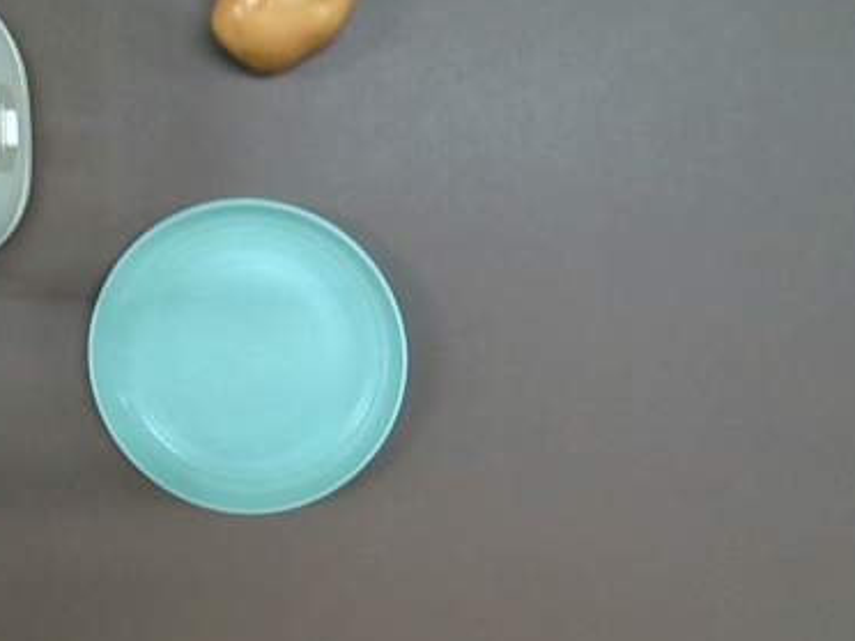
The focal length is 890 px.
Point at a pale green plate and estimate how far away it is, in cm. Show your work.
Location: (249, 359)
Edge pixels: (90, 357), (405, 357)
Apparent size = 405 − 90 = 315 px
Real size ≈ 19.7 cm
Depth = focal length × real size / apparent size = 890 × 19.7 / 315 = 55.7 cm
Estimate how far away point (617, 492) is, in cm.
60.5
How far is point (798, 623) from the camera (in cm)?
63.6
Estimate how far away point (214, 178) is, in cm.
54.2
